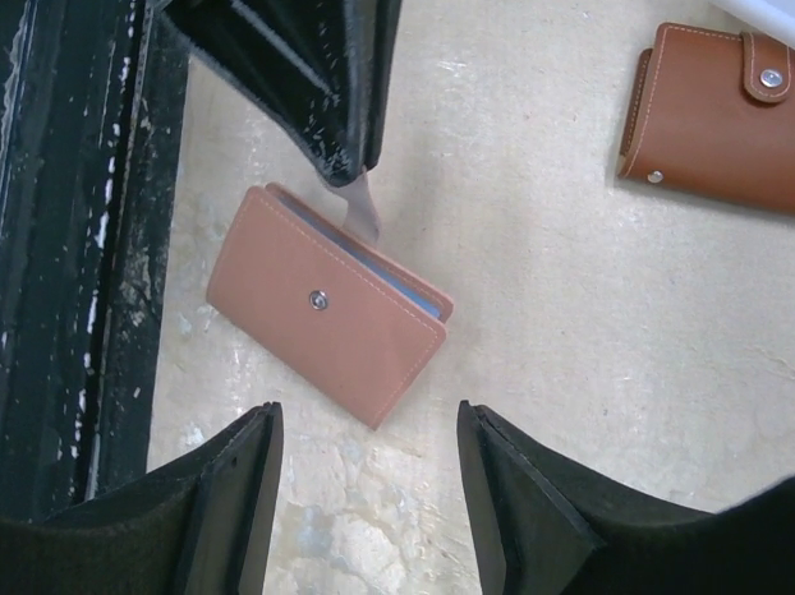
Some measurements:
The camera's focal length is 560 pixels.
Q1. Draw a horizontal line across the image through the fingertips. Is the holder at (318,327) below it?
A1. no

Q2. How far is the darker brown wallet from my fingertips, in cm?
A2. 24 centimeters

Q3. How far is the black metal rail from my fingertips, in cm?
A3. 26 centimeters

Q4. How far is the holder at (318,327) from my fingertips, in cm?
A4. 11 centimeters

